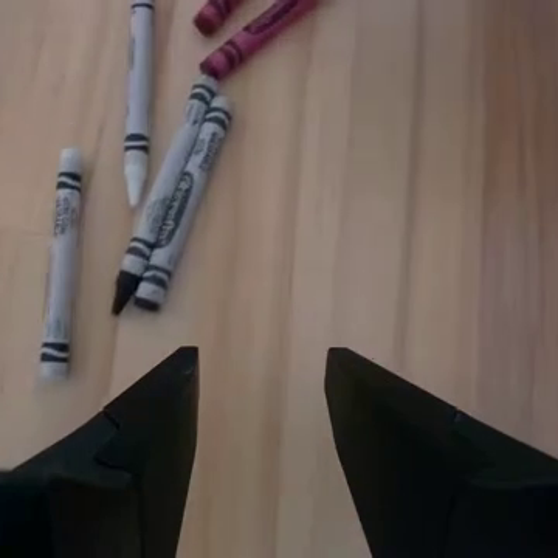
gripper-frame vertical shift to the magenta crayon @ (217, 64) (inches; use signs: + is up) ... 3
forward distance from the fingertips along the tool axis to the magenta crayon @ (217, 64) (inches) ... 4
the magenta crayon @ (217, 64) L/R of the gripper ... left
